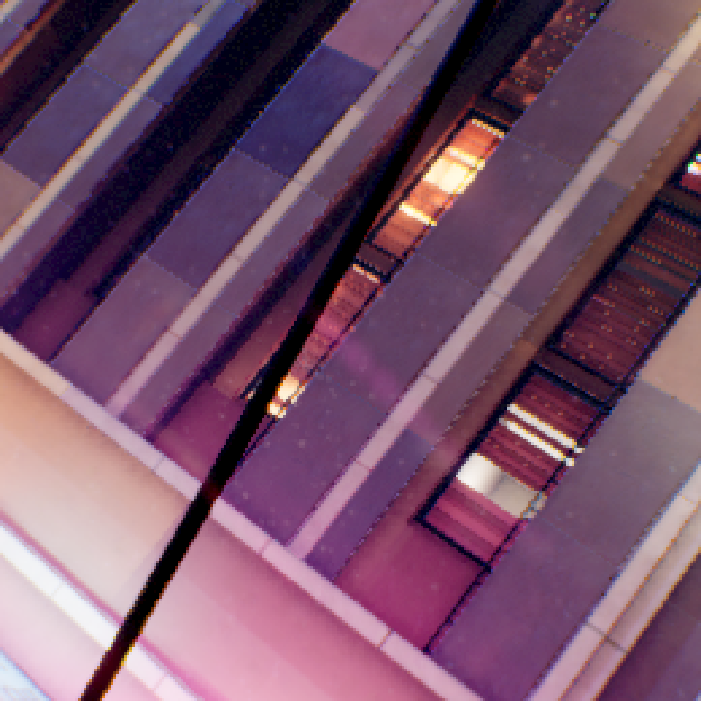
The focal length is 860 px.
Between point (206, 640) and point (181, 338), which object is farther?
point (181, 338)

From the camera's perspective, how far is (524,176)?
37.7 ft

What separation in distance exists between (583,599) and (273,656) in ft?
11.5

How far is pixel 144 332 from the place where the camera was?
11454 millimetres

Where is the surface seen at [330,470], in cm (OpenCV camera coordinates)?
(-26, 148, 1022)

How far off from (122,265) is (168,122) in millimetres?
2341

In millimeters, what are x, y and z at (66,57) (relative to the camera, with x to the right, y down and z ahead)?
(-5044, -5030, 15681)

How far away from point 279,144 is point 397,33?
7.59 feet

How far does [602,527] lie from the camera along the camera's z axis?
31.0 ft

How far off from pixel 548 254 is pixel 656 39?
11.1 feet

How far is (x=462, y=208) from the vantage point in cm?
1146

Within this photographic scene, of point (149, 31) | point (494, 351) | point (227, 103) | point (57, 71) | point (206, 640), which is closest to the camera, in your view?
point (206, 640)

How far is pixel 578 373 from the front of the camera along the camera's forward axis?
11831 mm

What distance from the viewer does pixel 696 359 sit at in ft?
33.1

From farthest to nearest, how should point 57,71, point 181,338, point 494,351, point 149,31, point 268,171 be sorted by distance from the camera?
point 57,71 → point 149,31 → point 268,171 → point 181,338 → point 494,351

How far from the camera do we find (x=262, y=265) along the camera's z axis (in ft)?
38.0

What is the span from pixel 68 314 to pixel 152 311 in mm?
2494

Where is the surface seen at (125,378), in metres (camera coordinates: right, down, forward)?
(-2.97, 0.42, 11.20)

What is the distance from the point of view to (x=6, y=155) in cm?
1316

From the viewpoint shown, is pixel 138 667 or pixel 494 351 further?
pixel 494 351

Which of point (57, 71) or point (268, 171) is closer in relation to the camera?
point (268, 171)

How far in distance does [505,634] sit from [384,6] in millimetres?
8921

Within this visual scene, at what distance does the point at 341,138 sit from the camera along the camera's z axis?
12248 mm
